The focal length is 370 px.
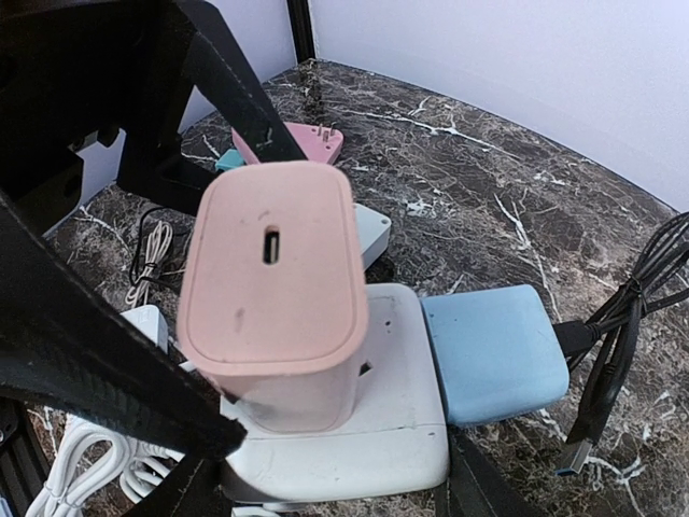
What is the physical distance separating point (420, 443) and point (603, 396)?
2.99 inches

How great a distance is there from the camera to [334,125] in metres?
0.500

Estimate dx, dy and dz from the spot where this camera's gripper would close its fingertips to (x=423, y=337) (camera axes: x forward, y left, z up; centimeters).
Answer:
(0.0, -2.3, 3.1)

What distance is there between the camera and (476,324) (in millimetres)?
103

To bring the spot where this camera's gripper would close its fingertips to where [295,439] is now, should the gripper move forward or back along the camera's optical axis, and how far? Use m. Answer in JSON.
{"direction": "back", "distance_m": 0.017}

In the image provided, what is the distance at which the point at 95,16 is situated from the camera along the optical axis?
5.8 cm

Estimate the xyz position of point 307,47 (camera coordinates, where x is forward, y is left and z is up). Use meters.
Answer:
(0.676, 0.056, 0.436)

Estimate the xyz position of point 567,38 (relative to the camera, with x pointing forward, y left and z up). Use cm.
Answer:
(35.7, -30.7, 29.1)

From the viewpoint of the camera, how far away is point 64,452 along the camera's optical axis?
16.4 cm

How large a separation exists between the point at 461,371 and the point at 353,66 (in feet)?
2.252

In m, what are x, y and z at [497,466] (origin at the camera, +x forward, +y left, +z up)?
(0.227, -0.122, -0.154)

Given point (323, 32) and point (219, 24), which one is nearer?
point (219, 24)

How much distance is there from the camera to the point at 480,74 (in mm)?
489

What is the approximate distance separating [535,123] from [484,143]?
11.8 centimetres

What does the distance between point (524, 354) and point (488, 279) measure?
245mm

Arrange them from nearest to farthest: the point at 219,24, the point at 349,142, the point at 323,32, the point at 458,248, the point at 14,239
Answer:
the point at 14,239, the point at 219,24, the point at 458,248, the point at 349,142, the point at 323,32

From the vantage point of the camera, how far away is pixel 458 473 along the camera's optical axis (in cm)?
8.0

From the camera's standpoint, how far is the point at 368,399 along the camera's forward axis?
0.271 ft

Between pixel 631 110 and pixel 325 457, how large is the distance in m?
0.541

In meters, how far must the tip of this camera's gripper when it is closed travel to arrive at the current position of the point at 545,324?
0.074

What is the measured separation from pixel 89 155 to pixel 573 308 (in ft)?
2.178

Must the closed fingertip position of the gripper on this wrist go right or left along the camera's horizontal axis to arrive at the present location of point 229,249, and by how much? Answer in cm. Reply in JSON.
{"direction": "left", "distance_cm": 1.7}

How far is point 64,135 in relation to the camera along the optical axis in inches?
3.10

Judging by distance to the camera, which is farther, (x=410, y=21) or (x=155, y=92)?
(x=410, y=21)

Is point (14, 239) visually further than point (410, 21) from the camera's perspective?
No

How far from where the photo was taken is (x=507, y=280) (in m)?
0.322

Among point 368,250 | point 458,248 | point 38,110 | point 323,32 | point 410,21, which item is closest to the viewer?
point 38,110
